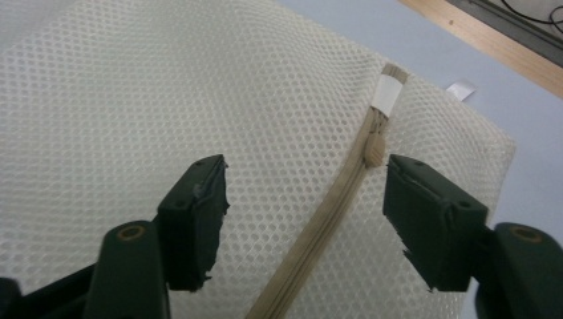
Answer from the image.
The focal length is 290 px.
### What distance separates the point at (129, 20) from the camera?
0.149 meters

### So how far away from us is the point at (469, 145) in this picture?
0.147 meters

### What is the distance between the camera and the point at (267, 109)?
0.139 meters

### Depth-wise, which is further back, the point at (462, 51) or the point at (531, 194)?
the point at (462, 51)

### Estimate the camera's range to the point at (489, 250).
0.065 meters

